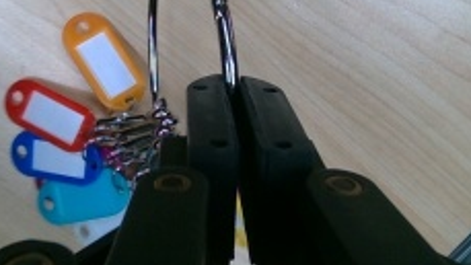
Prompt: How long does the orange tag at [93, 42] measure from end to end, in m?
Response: around 0.046 m

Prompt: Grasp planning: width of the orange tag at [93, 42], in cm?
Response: roughly 2.3 cm

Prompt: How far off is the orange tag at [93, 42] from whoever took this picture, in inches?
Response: 7.8 in from the camera.

